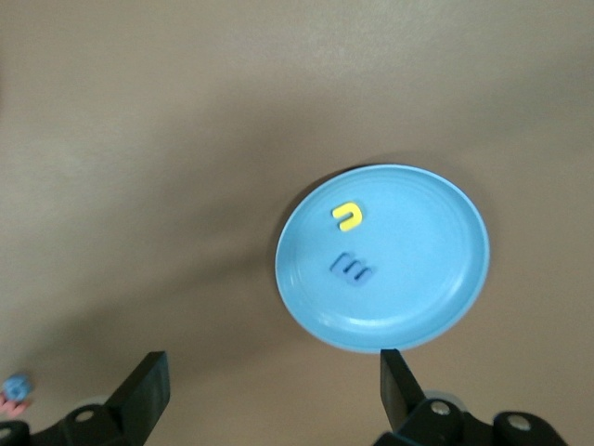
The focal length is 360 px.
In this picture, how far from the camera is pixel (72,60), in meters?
0.298 meters

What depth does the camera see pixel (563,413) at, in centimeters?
43.1 centimeters

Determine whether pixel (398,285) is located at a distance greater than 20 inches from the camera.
No

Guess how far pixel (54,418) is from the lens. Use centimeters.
46.3 centimeters

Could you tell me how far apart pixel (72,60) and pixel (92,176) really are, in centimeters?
9.9 centimeters

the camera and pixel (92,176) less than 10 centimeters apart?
No

